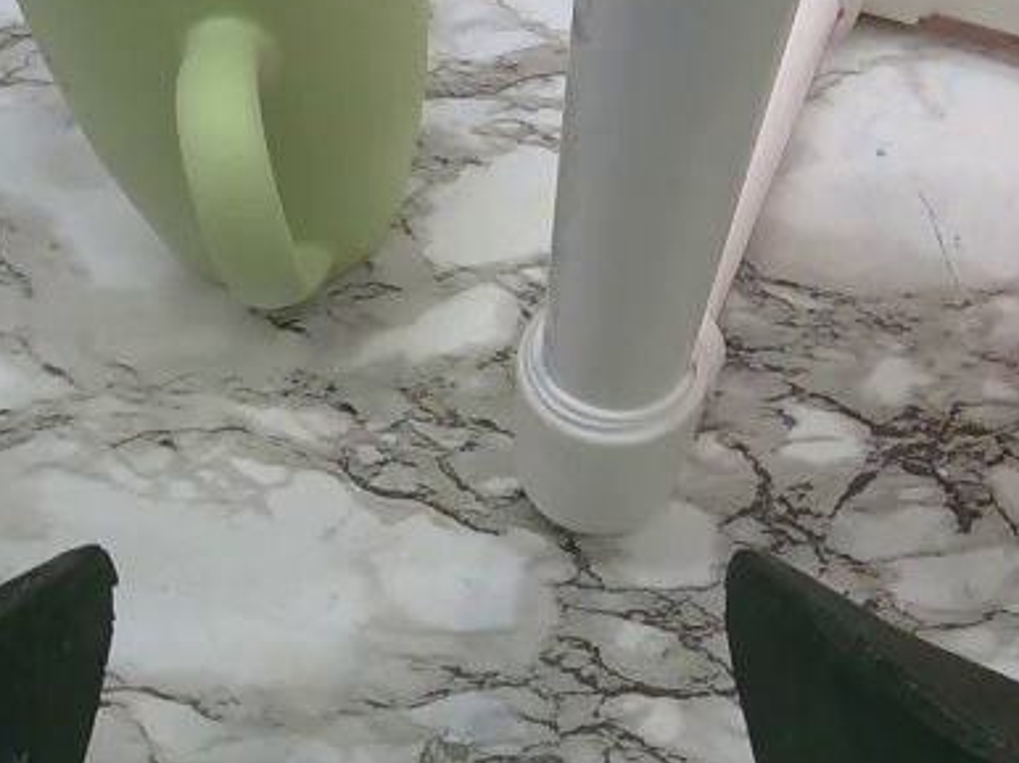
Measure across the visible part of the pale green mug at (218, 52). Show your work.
Actual span ≈ 7.4 cm
Opposite edges: (40, 52), (426, 52)
Span in pixels = 426 - 40 = 386 px
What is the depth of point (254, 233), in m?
0.166
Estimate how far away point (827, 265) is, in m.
0.253
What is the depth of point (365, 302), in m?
0.251
